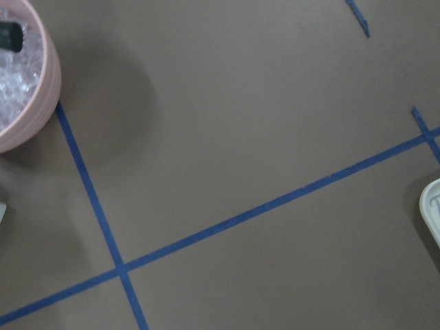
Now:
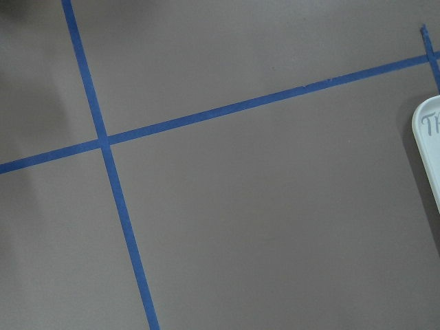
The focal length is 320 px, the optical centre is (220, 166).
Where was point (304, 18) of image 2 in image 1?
[294, 121]
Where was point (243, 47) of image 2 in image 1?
[239, 159]
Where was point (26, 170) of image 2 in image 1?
[54, 307]
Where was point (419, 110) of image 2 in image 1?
[426, 193]
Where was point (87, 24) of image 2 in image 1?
[95, 161]
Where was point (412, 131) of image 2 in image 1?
[421, 215]
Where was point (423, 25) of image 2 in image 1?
[414, 107]
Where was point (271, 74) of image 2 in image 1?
[270, 180]
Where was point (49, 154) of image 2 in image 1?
[73, 289]
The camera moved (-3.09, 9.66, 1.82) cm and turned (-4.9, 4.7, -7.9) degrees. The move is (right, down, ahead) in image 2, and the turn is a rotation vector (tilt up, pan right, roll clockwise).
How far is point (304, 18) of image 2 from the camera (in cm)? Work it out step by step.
Match in image 1: (294, 121)
Lens distortion: small
Without the rotation = (294, 121) rotated by (4.9, -4.7, 7.9) degrees = (275, 103)
Parallax in y = 103 − 18 = 85 px
Pixels from centre = 103 − 166 = -63 px
Depth = (focal length × move down − pixels from centre × move ahead) ÷ parallax = (320 × 9.66 − (-63) × 1.82) ÷ 85 = (3091.2 − (-114.66)) ÷ 85 = 3205.86 ÷ 85 = 37.7 cm
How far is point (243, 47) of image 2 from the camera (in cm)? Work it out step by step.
Match in image 1: (239, 159)
Lens distortion: small
Without the rotation = (239, 159) rotated by (4.9, -4.7, 7.9) degrees = (216, 132)
Parallax in y = 132 − 47 = 85 px
Pixels from centre = 132 − 166 = -34 px
Depth = (focal length × move down − pixels from centre × move ahead) ÷ parallax = (320 × 9.66 − (-34) × 1.82) ÷ 85 = (3091.2 − (-61.88)) ÷ 85 = 3153.08 ÷ 85 = 37.1 cm
